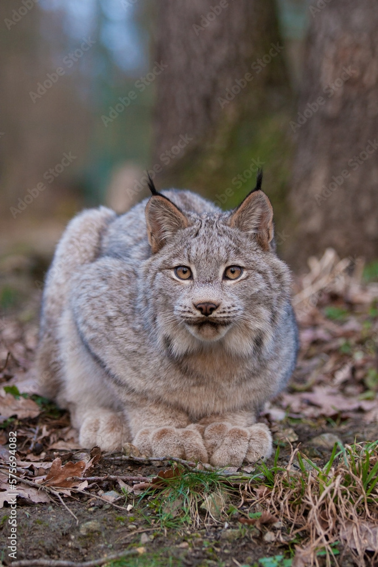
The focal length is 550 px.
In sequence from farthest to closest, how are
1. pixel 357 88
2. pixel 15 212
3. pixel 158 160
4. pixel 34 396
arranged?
pixel 15 212, pixel 158 160, pixel 357 88, pixel 34 396

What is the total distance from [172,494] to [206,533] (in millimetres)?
305

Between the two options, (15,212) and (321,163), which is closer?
(321,163)

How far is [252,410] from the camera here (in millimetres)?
3766

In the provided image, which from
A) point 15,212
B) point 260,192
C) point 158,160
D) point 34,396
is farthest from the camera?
point 15,212

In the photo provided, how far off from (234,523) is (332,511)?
1.56ft

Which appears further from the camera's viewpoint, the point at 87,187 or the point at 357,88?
the point at 87,187

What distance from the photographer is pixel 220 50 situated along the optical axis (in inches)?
304

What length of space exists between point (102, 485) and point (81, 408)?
1.12 meters

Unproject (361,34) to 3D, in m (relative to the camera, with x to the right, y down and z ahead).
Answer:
(2.07, -2.99, 6.59)

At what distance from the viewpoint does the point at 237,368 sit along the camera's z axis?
3.51 meters

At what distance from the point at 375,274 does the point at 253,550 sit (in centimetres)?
494

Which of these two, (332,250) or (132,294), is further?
(332,250)

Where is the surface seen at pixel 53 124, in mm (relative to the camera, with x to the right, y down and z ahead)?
(-5237, -6146, 21250)

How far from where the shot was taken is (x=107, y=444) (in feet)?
11.9

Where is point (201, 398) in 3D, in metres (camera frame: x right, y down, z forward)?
(0.08, 0.75, 3.57)

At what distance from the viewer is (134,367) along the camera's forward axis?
12.1ft

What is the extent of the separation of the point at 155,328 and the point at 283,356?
3.09 feet

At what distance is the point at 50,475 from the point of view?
122 inches

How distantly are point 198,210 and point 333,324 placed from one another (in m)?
2.52

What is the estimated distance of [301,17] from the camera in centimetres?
1692

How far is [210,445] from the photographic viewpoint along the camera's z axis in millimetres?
3375

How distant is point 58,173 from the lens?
20.2 metres
